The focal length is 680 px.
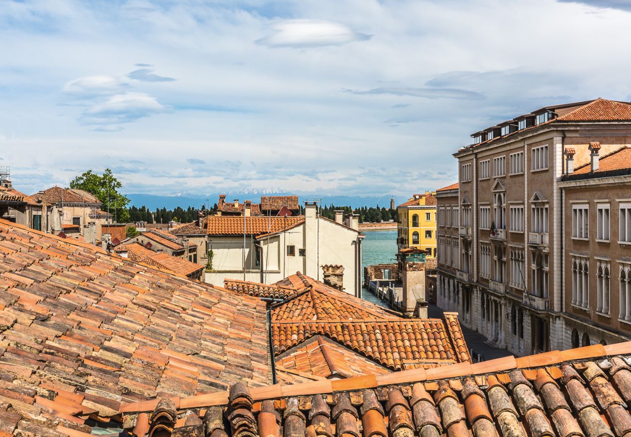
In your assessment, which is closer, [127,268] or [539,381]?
[539,381]

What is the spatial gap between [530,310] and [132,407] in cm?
3259

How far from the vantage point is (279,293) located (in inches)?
747

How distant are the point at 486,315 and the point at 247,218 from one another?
16.2m

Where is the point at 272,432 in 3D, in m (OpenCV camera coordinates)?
(-0.27, 1.33, 4.26)

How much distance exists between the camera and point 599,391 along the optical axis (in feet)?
15.0

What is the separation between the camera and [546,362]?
192 inches

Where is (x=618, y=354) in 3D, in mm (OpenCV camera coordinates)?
(2204, 987, 4961)

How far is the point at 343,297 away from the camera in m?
20.4

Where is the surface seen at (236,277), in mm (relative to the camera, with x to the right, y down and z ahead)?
(-4232, 3119, 36375)

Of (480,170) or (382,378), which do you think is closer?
(382,378)

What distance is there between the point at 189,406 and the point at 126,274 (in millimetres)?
5464

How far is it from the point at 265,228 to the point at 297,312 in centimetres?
2321

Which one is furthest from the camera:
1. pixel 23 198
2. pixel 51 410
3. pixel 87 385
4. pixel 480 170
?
pixel 480 170

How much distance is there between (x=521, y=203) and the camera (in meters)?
36.7

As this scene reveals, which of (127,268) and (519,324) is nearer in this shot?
(127,268)

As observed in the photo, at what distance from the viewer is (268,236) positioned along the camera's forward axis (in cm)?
3519

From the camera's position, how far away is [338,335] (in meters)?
14.8

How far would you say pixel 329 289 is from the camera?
70.4 feet

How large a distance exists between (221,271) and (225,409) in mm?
32731

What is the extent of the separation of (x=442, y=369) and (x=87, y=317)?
3.56 metres

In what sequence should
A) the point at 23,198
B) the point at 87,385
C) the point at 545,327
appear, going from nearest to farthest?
the point at 87,385
the point at 23,198
the point at 545,327

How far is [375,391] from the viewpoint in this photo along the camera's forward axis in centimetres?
476
